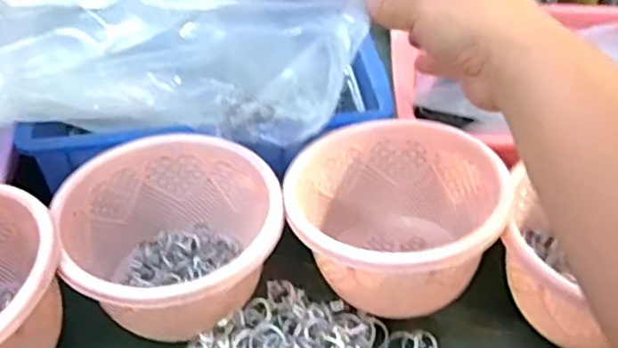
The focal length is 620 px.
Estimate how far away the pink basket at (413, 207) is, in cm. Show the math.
Edges: (283, 201), (512, 201)
Real size ≈ 16.5 cm
Size in pixels = 512 - 283 = 229 px
Distance = focal length × real size / size in pixels = 620 × 16.5 / 229 = 44.7 cm
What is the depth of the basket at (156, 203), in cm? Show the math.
Edges: (50, 212), (283, 212)
Real size ≈ 16.2 cm
Size in pixels = 283 - 50 = 233 px
Distance = focal length × real size / size in pixels = 620 × 16.2 / 233 = 43.1 cm
